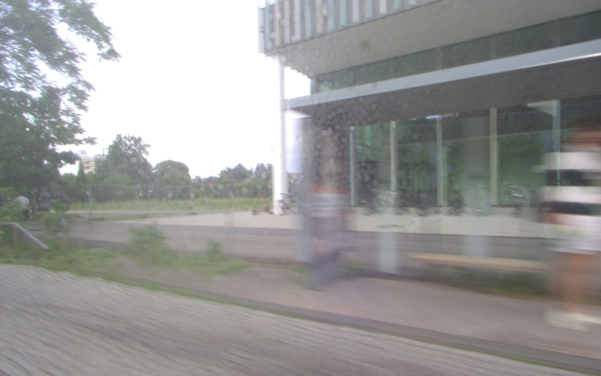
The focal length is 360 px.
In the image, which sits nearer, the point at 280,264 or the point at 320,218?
the point at 320,218

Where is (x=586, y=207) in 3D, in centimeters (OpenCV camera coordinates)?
(271, 18, 337)

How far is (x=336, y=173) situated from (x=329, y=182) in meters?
0.22

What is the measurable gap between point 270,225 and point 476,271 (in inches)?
381

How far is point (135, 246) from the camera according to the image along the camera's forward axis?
8230 mm

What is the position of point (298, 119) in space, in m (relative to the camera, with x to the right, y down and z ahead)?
(-0.02, -0.88, 4.81)

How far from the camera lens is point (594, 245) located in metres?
3.38

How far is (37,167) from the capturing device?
92.3 ft

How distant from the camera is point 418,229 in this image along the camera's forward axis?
36.3 feet

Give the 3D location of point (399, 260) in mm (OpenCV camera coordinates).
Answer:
(1869, 1308, 6681)

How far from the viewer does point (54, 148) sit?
2976 centimetres

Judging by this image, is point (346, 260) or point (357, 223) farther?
point (357, 223)

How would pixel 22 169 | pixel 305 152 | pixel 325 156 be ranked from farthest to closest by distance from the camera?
pixel 22 169 → pixel 325 156 → pixel 305 152

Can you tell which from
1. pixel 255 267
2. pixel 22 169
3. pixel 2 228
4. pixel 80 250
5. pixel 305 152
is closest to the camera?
pixel 305 152

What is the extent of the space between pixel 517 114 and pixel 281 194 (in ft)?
46.2

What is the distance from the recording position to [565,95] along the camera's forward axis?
4216 millimetres

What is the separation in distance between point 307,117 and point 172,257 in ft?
15.0

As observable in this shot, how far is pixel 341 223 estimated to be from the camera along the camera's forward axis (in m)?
5.54

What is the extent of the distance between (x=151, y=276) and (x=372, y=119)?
456 centimetres

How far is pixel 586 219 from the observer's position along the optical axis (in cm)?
336

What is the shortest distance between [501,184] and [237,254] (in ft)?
46.6

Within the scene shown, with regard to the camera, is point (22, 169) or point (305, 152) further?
point (22, 169)

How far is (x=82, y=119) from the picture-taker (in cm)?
2234
